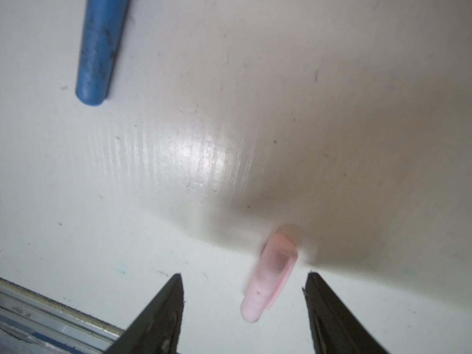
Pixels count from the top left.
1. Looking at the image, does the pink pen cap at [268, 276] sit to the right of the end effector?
Yes
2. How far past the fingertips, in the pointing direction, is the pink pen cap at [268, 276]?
~0.3 in
